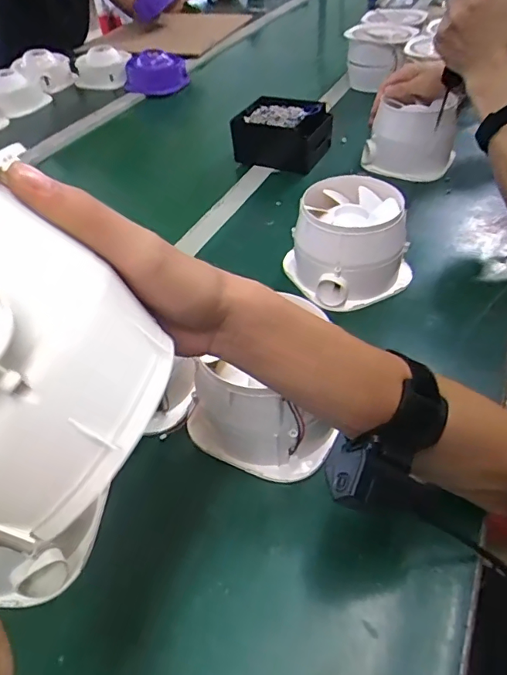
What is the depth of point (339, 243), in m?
0.52
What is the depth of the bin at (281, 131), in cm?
82.2
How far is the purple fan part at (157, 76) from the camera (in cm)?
112.2
